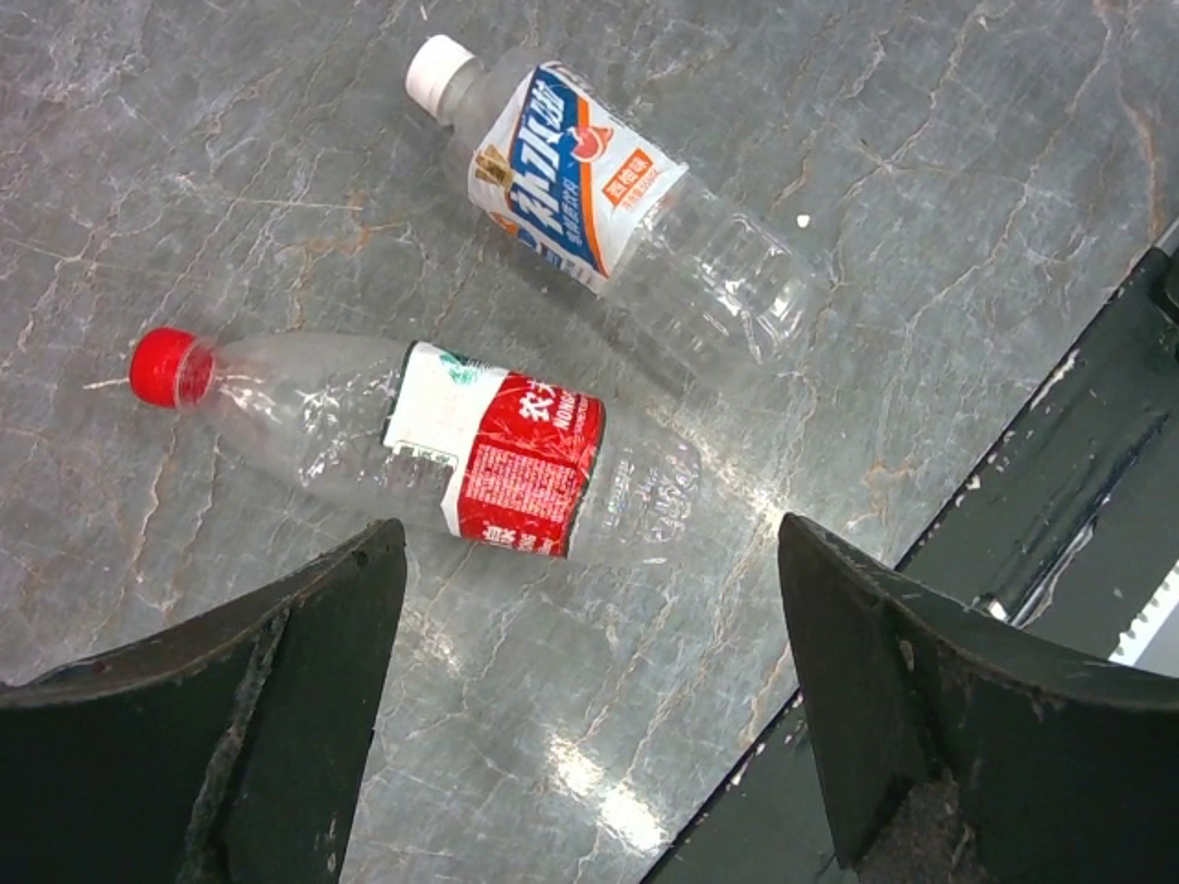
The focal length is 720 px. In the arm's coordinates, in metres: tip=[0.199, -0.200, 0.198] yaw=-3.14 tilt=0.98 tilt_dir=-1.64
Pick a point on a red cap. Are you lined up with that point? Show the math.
Red cap: pixel (170, 360)
Spot straight below the gripper: (557, 532)
Offset right in the image ≈ -0.151 m
Offset up in the image ≈ 0.066 m
Image right, in the arm's axes = (cos(yaw), sin(yaw)) = (cos(-3.14), sin(-3.14)) = (-1.000, -0.002)
Image up, in the arm's axes = (-sin(yaw), cos(yaw)) = (0.002, -1.000)
Move = offset right × image right + offset up × image up = -0.151 × (-1.000, -0.002) + 0.066 × (0.002, -1.000) = (0.151, -0.066) m
Goal = tip + move = (0.199, -0.200) + (0.151, -0.066) = (0.350, -0.266) m
Length of the move = √(0.151² + (-0.066)²) = 0.165 m
Lined up (within 0.02 m)? 0.165 ≥ 0.02, so no
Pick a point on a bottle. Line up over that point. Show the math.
Bottle: pixel (428, 437)
Spot straight below the gripper: (557, 532)
Offset right in the image ≈ -0.051 m
Offset up in the image ≈ 0.037 m
Image right, in the arm's axes = (cos(yaw), sin(yaw)) = (cos(-3.14), sin(-3.14)) = (-1.000, -0.002)
Image up, in the arm's axes = (-sin(yaw), cos(yaw)) = (0.002, -1.000)
Move = offset right × image right + offset up × image up = -0.051 × (-1.000, -0.002) + 0.037 × (0.002, -1.000) = (0.051, -0.037) m
Goal = tip + move = (0.199, -0.200) + (0.051, -0.037) = (0.250, -0.237) m
Length of the move = √(0.051² + (-0.037)²) = 0.063 m
Lined up already (within 0.02 m)? 0.063 ≥ 0.02, so no
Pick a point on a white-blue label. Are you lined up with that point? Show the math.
White-blue label: pixel (562, 175)
Spot straight below the gripper: (557, 532)
Offset right in the image ≈ 0.000 m
Offset up in the image ≈ 0.137 m
Image right, in the arm's axes = (cos(yaw), sin(yaw)) = (cos(-3.14), sin(-3.14)) = (-1.000, -0.002)
Image up, in the arm's axes = (-sin(yaw), cos(yaw)) = (0.002, -1.000)
Move = offset right × image right + offset up × image up = 0.000 × (-1.000, -0.002) + 0.137 × (0.002, -1.000) = (0.000, -0.137) m
Goal = tip + move = (0.199, -0.200) + (0.000, -0.137) = (0.199, -0.337) m
Length of the move = √(0.000² + (-0.137)²) = 0.137 m
Lined up (within 0.02 m)? 0.137 ≥ 0.02, so no
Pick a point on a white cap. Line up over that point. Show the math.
White cap: pixel (439, 56)
Spot straight below the gripper: (557, 532)
Offset right in the image ≈ -0.051 m
Offset up in the image ≈ 0.196 m
Image right, in the arm's axes = (cos(yaw), sin(yaw)) = (cos(-3.14), sin(-3.14)) = (-1.000, -0.002)
Image up, in the arm's axes = (-sin(yaw), cos(yaw)) = (0.002, -1.000)
Move = offset right × image right + offset up × image up = -0.051 × (-1.000, -0.002) + 0.196 × (0.002, -1.000) = (0.051, -0.196) m
Goal = tip + move = (0.199, -0.200) + (0.051, -0.196) = (0.250, -0.396) m
Length of the move = √(0.051² + (-0.196)²) = 0.203 m
Lined up already (within 0.02 m)? 0.203 ≥ 0.02, so no
